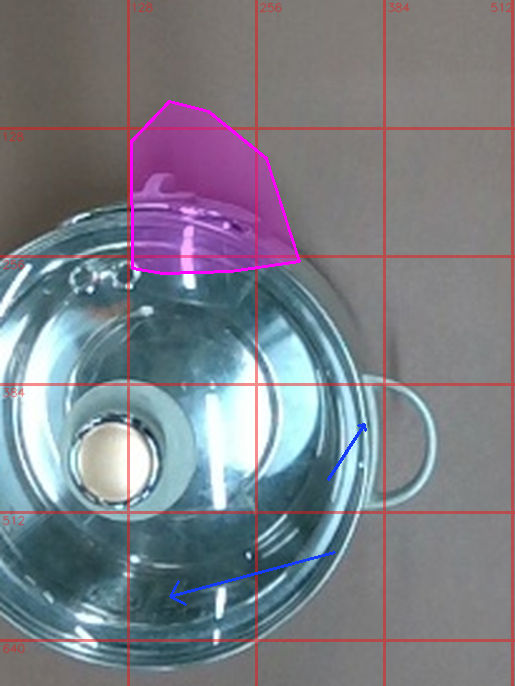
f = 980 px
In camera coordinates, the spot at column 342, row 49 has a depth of 0.618 m.
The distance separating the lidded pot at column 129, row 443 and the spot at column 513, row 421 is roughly 0.281 m.
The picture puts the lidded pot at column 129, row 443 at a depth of 0.463 m.
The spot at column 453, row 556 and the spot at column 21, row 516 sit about 0.276 m from each other.
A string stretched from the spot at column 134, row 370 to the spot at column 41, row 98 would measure 0.197 m.
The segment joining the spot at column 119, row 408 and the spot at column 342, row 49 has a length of 0.292 m.
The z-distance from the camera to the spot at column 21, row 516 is 0.576 m.
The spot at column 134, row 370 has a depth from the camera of 0.588 m.
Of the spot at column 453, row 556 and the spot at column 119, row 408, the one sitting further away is the spot at column 453, row 556.
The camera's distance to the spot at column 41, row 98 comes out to 0.636 m.
